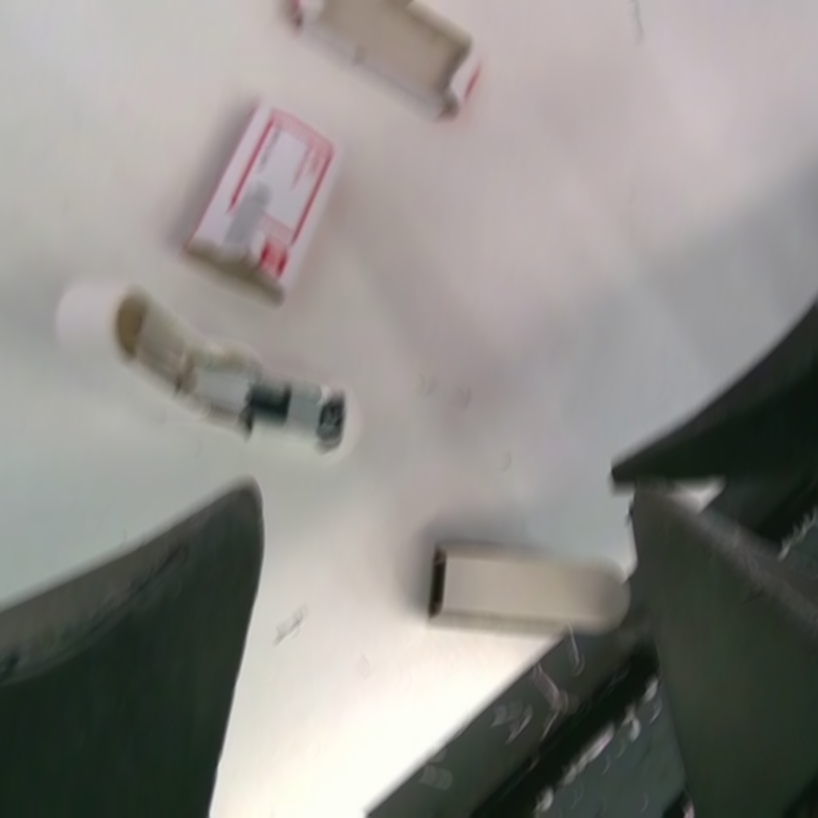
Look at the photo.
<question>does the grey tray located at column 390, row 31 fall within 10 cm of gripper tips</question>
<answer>No</answer>
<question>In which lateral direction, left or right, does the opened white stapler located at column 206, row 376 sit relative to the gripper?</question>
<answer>Left</answer>
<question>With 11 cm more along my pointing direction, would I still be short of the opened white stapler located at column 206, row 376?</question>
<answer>No</answer>
